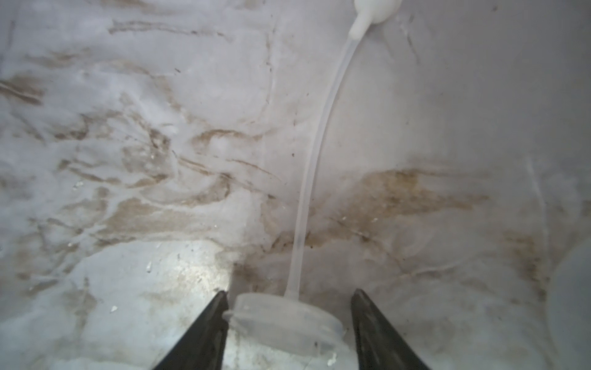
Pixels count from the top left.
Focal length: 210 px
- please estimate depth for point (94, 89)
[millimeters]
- About 98 millimeters
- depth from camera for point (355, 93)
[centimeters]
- About 9.3 centimeters
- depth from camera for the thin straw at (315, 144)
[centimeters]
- About 9.5 centimeters
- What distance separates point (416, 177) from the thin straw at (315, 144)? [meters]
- About 0.048 meters
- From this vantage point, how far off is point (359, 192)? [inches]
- About 3.7 inches
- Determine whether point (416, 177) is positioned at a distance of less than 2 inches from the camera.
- No
